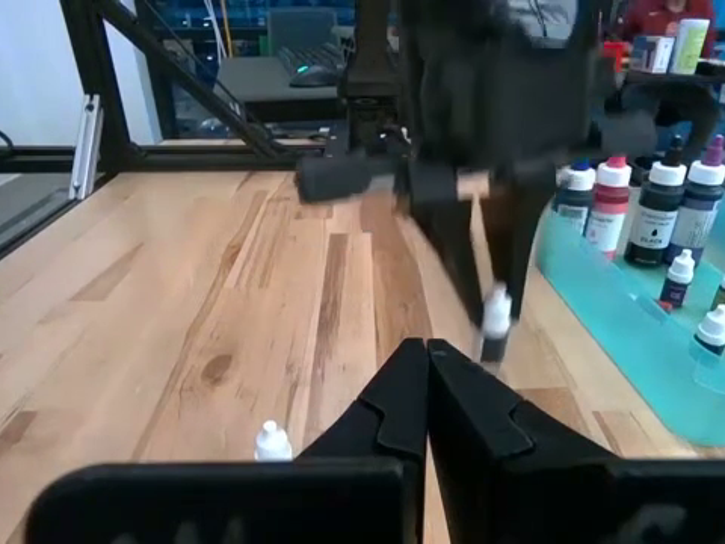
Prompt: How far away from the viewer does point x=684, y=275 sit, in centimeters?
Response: 38.0 centimeters.

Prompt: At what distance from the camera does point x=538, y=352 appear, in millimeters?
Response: That's 350 millimeters.

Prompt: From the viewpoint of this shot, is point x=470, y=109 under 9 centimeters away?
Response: No

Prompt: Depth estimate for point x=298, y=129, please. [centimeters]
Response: It's about 98.3 centimeters away.

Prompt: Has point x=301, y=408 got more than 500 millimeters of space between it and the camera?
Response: No

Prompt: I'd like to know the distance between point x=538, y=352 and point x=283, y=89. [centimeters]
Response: I get 82.3 centimeters.

